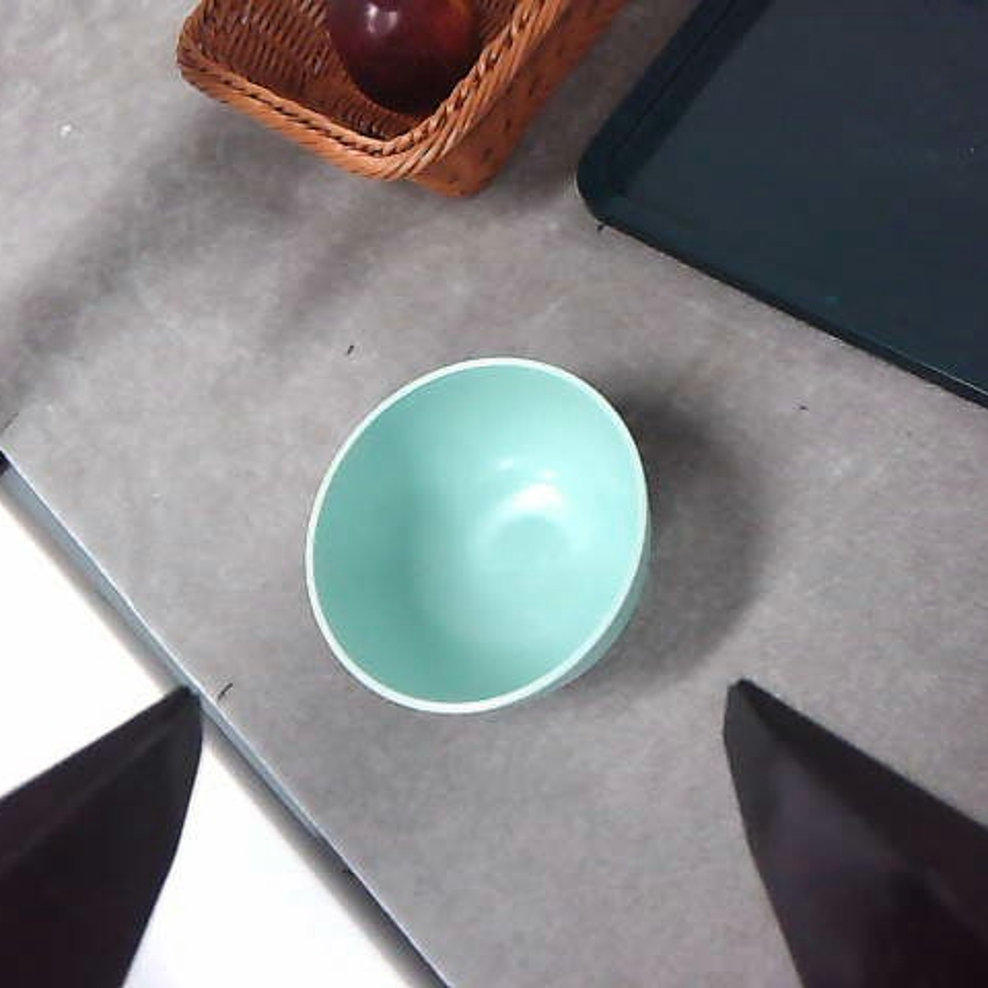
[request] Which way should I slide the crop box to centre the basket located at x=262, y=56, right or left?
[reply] left
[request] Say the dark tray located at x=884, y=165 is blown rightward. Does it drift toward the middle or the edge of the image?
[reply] the edge
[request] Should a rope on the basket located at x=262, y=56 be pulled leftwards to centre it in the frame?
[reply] no
